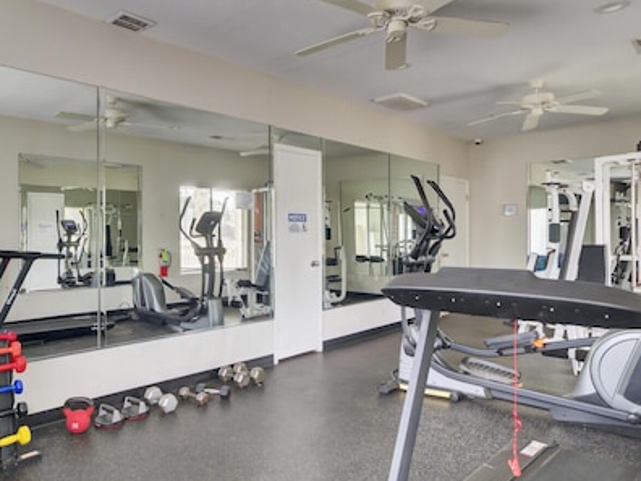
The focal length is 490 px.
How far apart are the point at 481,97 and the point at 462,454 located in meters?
4.65

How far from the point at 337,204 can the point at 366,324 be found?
1.67 m

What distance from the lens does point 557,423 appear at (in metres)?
3.62

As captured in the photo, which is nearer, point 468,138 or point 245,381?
point 245,381

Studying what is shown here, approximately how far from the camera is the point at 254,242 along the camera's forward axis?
5413mm

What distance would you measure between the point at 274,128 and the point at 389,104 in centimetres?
194

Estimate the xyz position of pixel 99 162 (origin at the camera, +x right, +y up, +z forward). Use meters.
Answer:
(-1.90, 0.66, 4.07)

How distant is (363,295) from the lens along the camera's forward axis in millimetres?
6850

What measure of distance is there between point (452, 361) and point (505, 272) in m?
3.44

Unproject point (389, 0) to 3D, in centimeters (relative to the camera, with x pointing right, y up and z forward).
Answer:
(43, 154, 326)

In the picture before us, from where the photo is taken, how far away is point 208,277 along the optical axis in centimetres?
500

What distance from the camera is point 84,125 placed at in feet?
12.7

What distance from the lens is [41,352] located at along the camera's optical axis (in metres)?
3.46

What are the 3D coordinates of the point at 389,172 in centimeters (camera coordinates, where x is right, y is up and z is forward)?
(97, 98, 729)

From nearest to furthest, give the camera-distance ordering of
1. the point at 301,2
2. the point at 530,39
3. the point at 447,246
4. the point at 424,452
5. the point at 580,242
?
the point at 424,452, the point at 301,2, the point at 530,39, the point at 580,242, the point at 447,246

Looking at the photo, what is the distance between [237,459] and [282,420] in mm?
710

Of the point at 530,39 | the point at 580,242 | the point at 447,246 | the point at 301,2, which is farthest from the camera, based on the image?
the point at 447,246

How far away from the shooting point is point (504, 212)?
29.2 feet

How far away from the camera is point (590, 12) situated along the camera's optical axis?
4002mm

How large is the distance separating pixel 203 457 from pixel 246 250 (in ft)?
9.38

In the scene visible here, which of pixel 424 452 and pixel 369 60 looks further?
pixel 369 60

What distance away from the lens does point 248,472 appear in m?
2.71

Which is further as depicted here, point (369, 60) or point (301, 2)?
point (369, 60)
